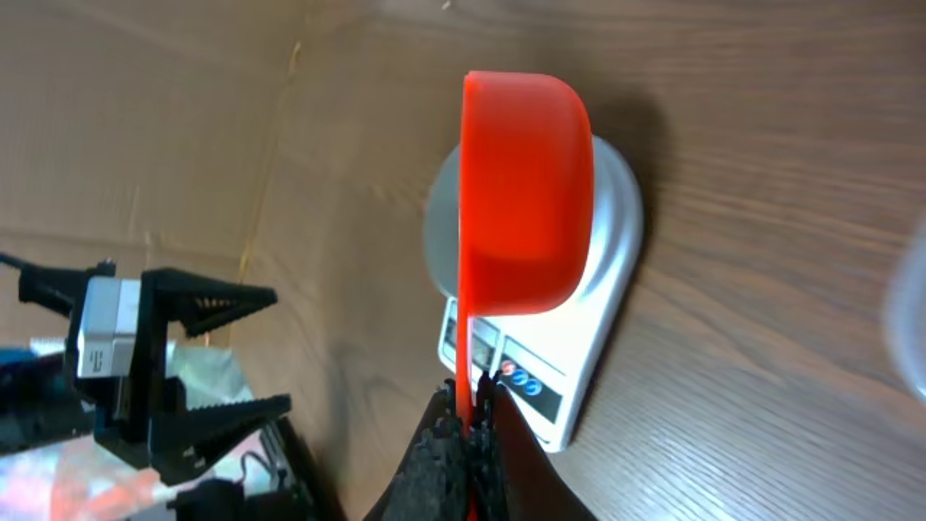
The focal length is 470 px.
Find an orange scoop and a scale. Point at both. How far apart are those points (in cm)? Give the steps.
Orange scoop: pixel (525, 135), depth ≈ 9.7 cm
Scale: pixel (541, 346), depth ≈ 33.9 cm
Offset across the image ≈ 10.0 cm
Depth offset = 33.9 − 9.7 = 24.2 cm
Distance = √(offset across the image² + depth offset²) = √(10.0² + 24.2²) = 26.2 cm
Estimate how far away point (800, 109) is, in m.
0.252
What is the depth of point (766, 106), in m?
0.266
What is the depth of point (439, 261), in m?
0.354
